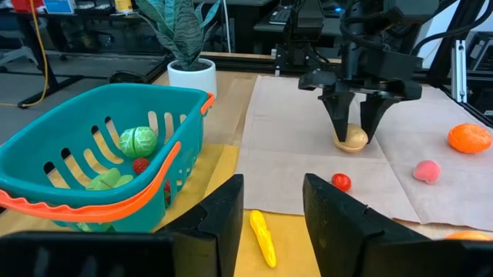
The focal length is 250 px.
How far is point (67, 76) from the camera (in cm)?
273.0
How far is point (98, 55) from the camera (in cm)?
332.9
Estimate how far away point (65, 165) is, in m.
0.290
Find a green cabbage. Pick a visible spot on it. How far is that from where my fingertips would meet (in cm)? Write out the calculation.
Where the fingertips would meet: at (271, 184), depth ~ 11.0 cm
Green cabbage: at (139, 141), depth ~ 35.0 cm
Ahead = object depth - fingertip depth = 35.0 - 11.0 = 24.0 cm
Right of the fingertips ~ -16.4 cm
Down from the fingertips ~ -1.8 cm
Total distance = sqrt(ahead**2 + right**2 + down**2) = sqrt(24.0**2 + (-16.4)**2 + (-1.8)**2) = 29.1 cm
